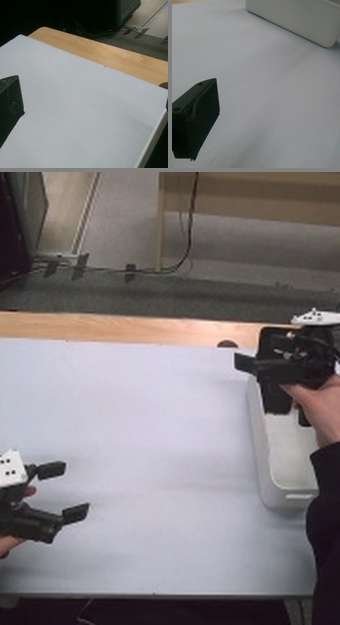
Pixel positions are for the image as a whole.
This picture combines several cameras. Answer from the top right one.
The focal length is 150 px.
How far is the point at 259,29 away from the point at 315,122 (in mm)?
257

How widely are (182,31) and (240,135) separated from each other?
24.1 centimetres

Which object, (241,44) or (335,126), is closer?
(335,126)

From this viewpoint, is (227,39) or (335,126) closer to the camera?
(335,126)

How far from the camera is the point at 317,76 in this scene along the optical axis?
268mm

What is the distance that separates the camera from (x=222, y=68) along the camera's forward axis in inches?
9.54

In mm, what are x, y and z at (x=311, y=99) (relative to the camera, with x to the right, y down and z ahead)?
(84, 24, 223)

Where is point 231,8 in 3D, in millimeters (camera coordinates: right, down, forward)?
(-68, -208, 424)

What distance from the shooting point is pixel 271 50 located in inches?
11.94

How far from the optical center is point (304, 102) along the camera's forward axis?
217 mm

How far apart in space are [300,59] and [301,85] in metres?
0.074

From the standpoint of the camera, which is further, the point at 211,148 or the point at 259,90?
the point at 259,90

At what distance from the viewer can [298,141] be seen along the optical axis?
0.563 feet

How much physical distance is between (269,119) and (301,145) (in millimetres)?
48

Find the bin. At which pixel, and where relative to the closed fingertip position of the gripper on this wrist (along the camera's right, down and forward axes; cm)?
(308, 21), offset (10.1, -14.5, 22.7)

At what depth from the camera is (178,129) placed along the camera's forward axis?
6.6 centimetres

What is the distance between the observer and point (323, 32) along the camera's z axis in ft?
1.079

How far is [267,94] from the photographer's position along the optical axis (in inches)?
8.52
